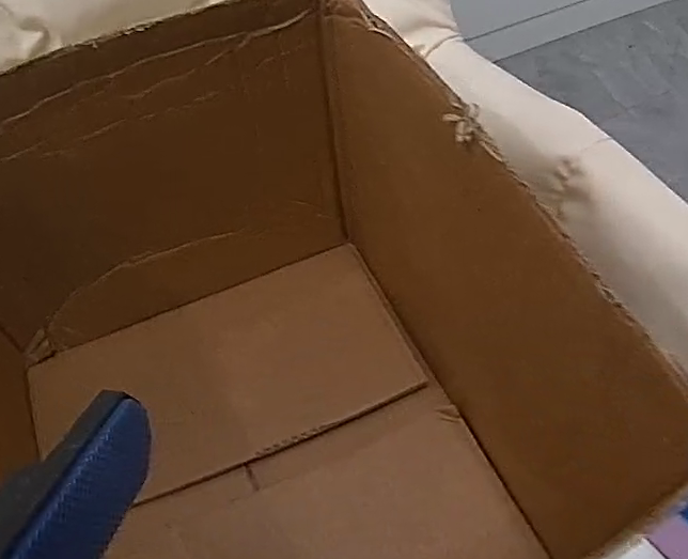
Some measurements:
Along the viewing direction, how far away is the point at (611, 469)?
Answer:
22.3 centimeters.
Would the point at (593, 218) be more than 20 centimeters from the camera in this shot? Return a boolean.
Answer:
True
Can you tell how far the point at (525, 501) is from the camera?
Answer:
33.8 centimeters.
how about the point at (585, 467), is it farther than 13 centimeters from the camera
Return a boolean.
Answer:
True
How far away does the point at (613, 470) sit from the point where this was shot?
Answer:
22.1 centimeters.
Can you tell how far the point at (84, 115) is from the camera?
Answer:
32.6 centimeters.
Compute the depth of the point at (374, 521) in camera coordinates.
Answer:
35.5 centimeters.
